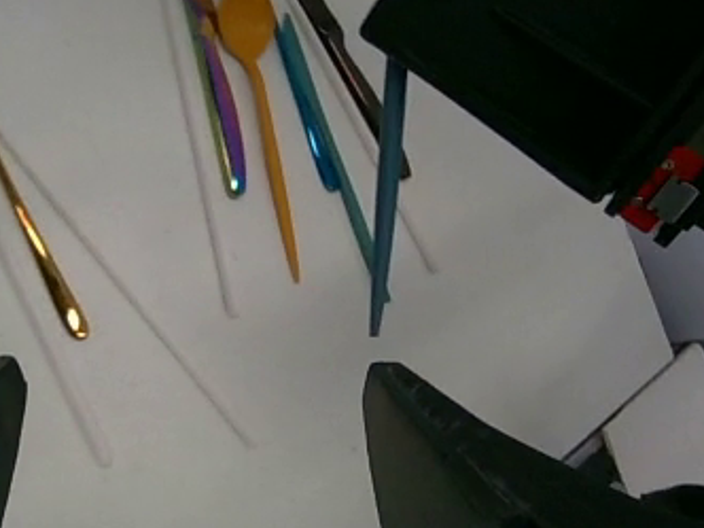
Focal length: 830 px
Please report the distance between the lens and the bare table at [170, 503]. Report lengths in centimetres. Round it.
=> Approximately 39 cm.
Determine the additional camera distance of pixel [357, 280] over pixel [685, 160]. Report lengths in centimetres. Round it.
=> Pixel [357, 280] is farther by 32 cm.
Compared to pixel [386, 336], how much farther from the lens is pixel [594, 433], in centimetres? Round it.
=> It's 13 cm deeper.
distance camera pixel [613, 427]
Report lengths in centimetres. Round it.
=> It's 66 cm away.
Please identify which of pixel [51, 276] and pixel [562, 344] is nearest the camera.
=> Pixel [51, 276], it seems.
Length of the straight line joining pixel [562, 344] and the bare table at [170, 503], in centimetres? Round it.
=> It's about 35 cm.
